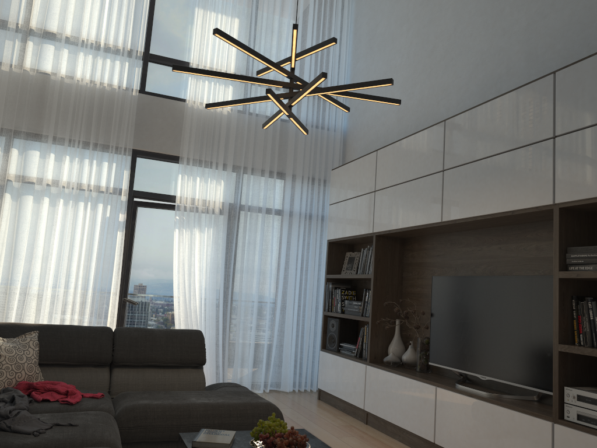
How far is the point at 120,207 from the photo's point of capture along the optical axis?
17.1 ft

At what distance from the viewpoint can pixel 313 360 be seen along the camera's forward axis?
233 inches

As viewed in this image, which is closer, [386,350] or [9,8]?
[386,350]

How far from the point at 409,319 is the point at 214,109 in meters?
3.03

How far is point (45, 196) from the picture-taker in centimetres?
508

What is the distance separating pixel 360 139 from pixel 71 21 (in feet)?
10.8

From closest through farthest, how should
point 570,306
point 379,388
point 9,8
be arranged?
point 570,306 → point 379,388 → point 9,8

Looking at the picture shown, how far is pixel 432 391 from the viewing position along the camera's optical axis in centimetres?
371

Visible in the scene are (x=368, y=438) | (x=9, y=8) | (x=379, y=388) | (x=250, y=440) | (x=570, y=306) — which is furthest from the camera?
(x=9, y=8)

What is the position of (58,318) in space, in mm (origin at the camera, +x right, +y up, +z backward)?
(-2279, -898, -4899)

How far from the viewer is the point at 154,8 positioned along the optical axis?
19.2ft

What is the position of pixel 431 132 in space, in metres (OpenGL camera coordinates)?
(1.05, 0.72, -4.08)

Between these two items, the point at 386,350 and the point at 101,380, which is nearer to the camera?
the point at 101,380

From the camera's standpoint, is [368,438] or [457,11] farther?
[457,11]

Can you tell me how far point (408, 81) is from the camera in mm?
5136

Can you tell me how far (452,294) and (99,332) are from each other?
2587 millimetres

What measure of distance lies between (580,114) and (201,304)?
3.85 m

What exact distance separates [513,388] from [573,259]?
1.11m

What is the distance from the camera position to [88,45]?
526 centimetres

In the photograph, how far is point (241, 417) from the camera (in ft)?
10.1

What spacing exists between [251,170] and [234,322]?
67.2 inches

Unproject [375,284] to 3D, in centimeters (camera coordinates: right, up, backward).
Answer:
(70, -55, -469)

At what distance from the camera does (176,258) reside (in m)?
5.37
